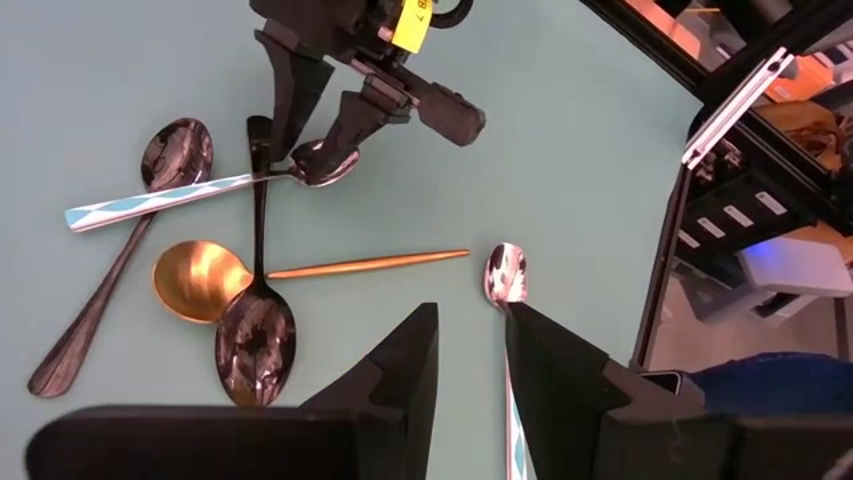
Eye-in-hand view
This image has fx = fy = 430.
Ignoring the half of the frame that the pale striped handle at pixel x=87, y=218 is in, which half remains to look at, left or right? right
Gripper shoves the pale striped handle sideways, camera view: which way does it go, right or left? left
